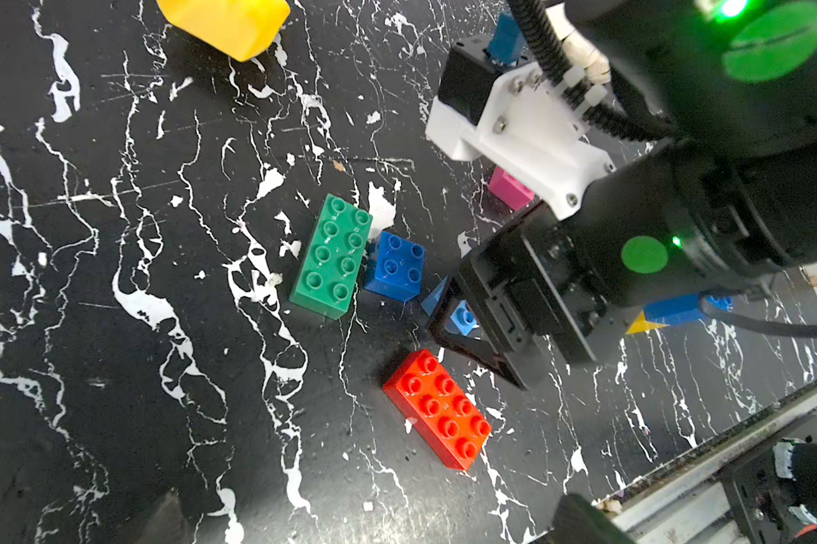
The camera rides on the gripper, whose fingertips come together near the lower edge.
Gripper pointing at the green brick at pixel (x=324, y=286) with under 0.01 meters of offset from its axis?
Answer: No.
